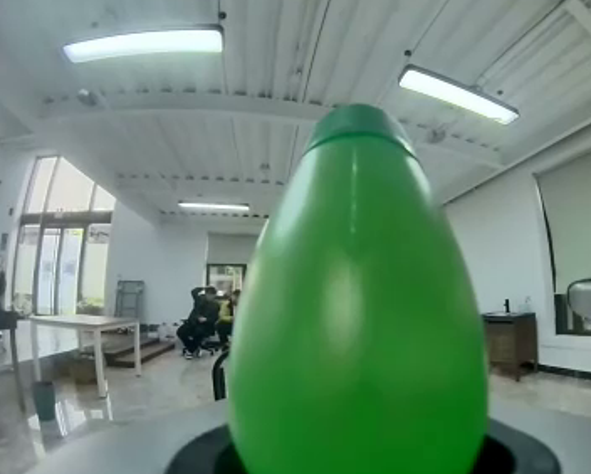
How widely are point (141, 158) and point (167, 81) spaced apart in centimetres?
174.7

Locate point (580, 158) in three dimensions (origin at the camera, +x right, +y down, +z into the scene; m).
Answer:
(3.399, -1.098, 1.860)

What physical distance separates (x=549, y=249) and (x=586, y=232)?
0.54 meters

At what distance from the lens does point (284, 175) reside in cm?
412.3

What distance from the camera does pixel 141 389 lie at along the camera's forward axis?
8.828 ft

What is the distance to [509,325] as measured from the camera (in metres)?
2.26

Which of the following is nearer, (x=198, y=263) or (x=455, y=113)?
(x=455, y=113)

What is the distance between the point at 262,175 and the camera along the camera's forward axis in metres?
4.13

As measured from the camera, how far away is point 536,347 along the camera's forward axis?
7.206ft

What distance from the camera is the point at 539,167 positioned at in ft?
7.77

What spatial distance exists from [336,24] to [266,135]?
1645 millimetres

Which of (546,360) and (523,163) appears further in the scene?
(523,163)

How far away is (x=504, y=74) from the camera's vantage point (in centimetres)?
160.7

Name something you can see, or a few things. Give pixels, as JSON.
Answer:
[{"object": "green bottle", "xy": [356, 363]}]

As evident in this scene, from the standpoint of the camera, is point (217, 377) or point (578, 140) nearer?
point (217, 377)

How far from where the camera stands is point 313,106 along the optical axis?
249.5 cm

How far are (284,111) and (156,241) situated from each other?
4.49 metres

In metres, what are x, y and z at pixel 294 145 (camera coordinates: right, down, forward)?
(-0.036, -1.185, 3.268)
